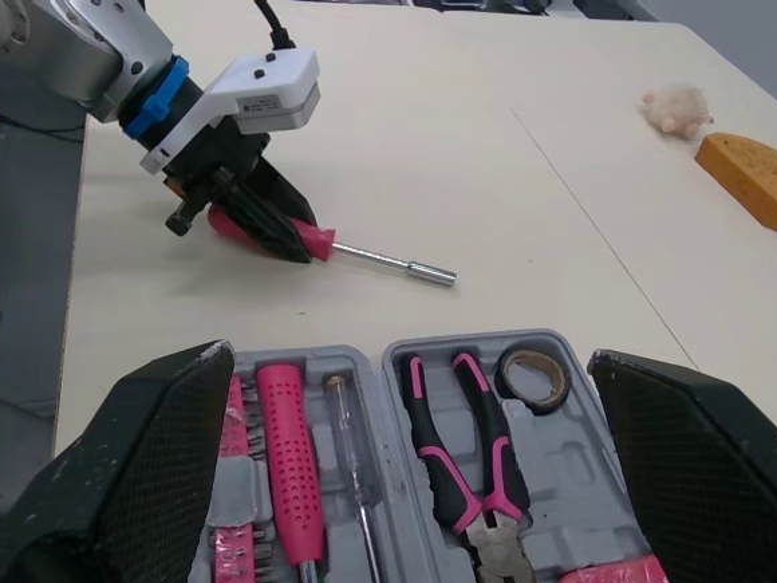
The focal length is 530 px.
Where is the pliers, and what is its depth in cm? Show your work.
Pixel: (486, 522)
Edge pixels: (433, 511), (524, 484)
Apparent size = sqrt((524 - 433)^2 + (511 - 484)^2) = 95 px
True size: about 4.8 cm
Distance from the camera = focal length * true size / apparent size = 530 * 4.8 / 95 = 26.8 cm
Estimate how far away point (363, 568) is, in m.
0.23
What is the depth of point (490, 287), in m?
0.37
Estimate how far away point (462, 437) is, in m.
0.28
